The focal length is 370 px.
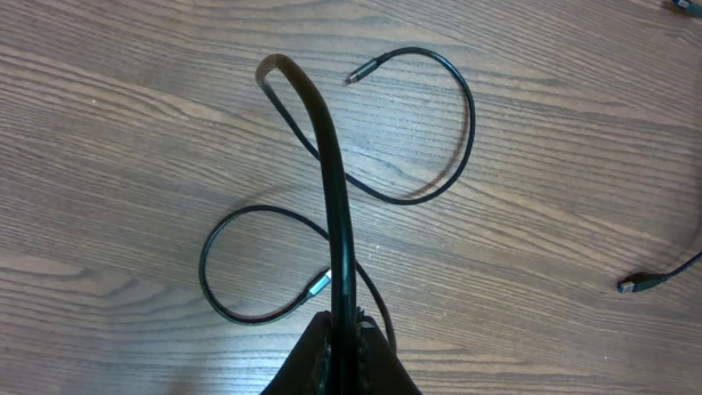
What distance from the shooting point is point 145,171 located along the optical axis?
0.31 metres

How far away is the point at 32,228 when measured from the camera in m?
0.30

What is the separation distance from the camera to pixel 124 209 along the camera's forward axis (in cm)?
31.3

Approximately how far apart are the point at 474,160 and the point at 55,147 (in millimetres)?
367

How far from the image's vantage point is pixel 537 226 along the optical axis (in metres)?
0.38

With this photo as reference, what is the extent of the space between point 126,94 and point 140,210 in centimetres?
9.8

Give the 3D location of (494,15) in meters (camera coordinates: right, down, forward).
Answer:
(0.136, -0.172, 0.350)

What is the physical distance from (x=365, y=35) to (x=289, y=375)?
32.3 cm

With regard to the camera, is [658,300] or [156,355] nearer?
[156,355]

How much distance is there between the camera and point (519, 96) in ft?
1.18

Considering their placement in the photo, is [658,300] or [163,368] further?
[658,300]

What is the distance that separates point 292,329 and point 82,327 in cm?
18.1

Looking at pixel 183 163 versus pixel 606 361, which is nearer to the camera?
pixel 183 163

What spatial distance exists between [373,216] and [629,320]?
0.31 meters

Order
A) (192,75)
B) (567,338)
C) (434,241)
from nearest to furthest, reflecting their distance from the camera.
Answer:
(192,75) < (434,241) < (567,338)

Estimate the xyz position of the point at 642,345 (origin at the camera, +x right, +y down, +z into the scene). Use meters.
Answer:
(0.322, 0.163, 0.407)

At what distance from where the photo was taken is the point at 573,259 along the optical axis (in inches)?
15.15

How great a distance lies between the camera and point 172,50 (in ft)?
1.01

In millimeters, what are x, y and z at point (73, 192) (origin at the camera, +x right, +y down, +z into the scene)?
(-233, -4, 306)

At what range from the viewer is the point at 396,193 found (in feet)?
1.15

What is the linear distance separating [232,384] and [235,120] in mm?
242

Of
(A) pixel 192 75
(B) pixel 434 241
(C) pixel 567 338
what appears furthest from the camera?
(C) pixel 567 338

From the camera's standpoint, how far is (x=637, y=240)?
395 mm
